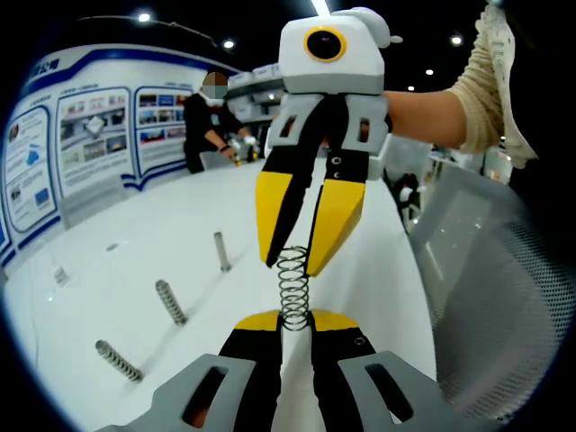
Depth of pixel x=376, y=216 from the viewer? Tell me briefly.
I'd say 411mm.

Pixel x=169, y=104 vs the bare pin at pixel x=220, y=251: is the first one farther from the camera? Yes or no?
yes

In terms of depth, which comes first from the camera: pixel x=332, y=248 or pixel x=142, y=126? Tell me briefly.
That's pixel x=332, y=248.

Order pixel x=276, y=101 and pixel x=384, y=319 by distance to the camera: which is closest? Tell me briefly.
It looks like pixel x=384, y=319 is nearer.

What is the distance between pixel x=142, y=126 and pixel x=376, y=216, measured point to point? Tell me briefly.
It comes to 2393mm.

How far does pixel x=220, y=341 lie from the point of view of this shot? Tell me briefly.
That's 151mm.

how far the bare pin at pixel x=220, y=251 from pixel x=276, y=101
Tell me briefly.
Roughly 4019mm in a straight line.

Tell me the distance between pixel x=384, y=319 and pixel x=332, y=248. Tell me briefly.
About 147mm, straight-line.

